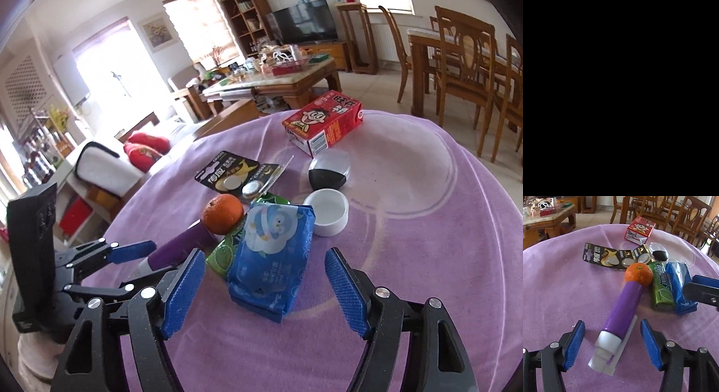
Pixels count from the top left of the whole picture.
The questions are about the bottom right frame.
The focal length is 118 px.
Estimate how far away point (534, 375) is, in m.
0.054
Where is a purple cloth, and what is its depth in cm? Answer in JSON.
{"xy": [543, 299], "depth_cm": 13.7}
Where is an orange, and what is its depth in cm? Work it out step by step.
Location: (639, 275)
Endpoints: (625, 271), (652, 277)
Apparent size = √((652 - 625)² + (277 - 271)²) = 28 px
Actual size ≈ 3.6 cm
Depth = focal length · actual size / apparent size = 118 · 3.6 / 28 = 15.2 cm
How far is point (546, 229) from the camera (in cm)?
120.1
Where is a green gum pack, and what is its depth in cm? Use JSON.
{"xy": [662, 287], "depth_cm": 13.9}
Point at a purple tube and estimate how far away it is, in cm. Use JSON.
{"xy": [625, 303], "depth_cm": 12.3}
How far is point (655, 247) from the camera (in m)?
0.221
